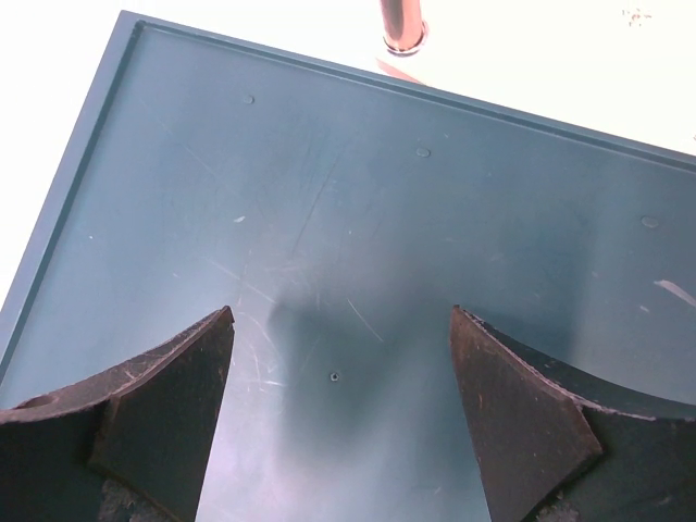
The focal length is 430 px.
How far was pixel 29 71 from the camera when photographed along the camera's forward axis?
1.095 feet

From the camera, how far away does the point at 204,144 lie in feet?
0.606

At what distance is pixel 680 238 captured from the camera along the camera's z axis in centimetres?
13.6

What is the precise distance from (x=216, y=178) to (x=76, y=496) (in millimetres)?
138

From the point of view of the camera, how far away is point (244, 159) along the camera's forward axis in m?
0.179

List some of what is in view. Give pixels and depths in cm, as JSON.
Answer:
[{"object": "teal box", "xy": [359, 196], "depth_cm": 16.5}]

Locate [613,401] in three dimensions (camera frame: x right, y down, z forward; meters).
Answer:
(0.046, 0.024, 0.072)

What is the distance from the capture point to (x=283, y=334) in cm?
16.7

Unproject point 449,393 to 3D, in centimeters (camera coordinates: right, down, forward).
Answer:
(3.6, 4.6, 14.9)

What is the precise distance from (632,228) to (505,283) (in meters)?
0.044

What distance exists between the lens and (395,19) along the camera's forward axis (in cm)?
24.2

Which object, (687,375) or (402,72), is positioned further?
(402,72)

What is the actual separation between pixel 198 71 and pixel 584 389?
7.56 inches

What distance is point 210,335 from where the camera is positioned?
0.125 metres

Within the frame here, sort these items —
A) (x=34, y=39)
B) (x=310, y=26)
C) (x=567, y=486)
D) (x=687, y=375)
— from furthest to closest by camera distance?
(x=34, y=39) > (x=310, y=26) > (x=687, y=375) > (x=567, y=486)

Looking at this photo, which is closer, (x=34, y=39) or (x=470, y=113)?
(x=470, y=113)

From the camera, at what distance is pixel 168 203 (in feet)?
0.610

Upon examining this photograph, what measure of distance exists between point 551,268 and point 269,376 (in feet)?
0.365
